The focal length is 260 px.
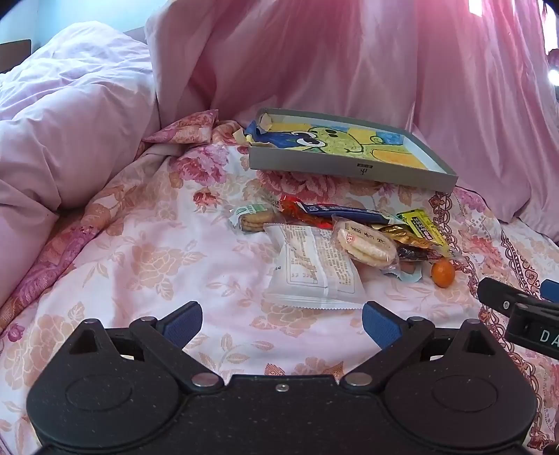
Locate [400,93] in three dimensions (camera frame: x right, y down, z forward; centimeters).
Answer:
(27.2, -34.5, 48.9)

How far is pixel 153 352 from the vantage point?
6.7 centimetres

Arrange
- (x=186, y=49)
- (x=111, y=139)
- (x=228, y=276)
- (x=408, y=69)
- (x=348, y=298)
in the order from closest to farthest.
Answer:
(x=348, y=298) → (x=228, y=276) → (x=111, y=139) → (x=186, y=49) → (x=408, y=69)

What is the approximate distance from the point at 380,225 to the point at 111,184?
16.10 inches

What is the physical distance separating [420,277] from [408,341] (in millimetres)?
258

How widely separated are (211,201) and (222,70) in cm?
28.3

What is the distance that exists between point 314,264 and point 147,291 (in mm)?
169

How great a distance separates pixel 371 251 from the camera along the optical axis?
0.260m

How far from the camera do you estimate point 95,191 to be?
31.2cm

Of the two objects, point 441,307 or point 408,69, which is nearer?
point 441,307

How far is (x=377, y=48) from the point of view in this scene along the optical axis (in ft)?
1.426

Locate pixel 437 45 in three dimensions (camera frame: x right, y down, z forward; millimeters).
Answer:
(410, -522, 450)

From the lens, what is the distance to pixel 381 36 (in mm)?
414

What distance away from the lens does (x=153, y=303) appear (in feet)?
0.727

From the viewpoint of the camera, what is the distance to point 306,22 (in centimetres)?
50.5

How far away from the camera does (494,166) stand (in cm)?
52.9

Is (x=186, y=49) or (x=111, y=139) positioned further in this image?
(x=186, y=49)

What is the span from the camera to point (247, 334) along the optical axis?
0.196 meters

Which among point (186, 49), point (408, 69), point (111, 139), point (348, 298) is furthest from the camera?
point (408, 69)

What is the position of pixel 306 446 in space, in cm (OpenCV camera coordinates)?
(0.5, 3.7, 3.7)

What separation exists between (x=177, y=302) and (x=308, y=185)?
0.266m

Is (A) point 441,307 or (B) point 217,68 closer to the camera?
(A) point 441,307

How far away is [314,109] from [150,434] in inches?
25.63
